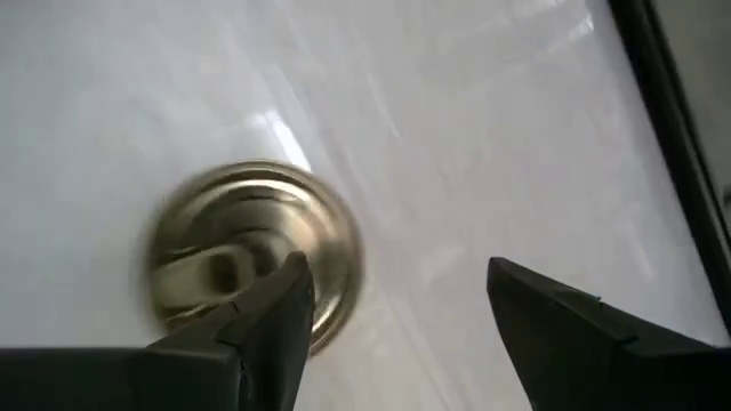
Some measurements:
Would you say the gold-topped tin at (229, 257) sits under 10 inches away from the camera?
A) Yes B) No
A) Yes
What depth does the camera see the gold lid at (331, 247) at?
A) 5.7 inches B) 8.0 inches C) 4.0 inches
B) 8.0 inches
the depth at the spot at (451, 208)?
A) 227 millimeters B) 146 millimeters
A) 227 millimeters
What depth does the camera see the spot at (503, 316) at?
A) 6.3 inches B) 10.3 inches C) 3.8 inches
C) 3.8 inches
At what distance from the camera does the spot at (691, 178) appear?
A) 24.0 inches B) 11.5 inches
B) 11.5 inches
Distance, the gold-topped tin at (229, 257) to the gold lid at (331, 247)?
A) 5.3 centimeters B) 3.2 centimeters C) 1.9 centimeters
A) 5.3 centimeters
